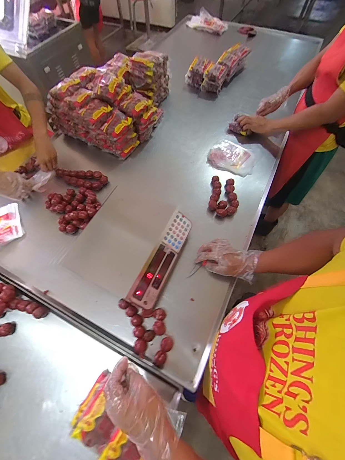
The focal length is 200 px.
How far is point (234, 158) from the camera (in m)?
1.000
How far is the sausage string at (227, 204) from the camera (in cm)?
86.9
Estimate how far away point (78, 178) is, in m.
0.888
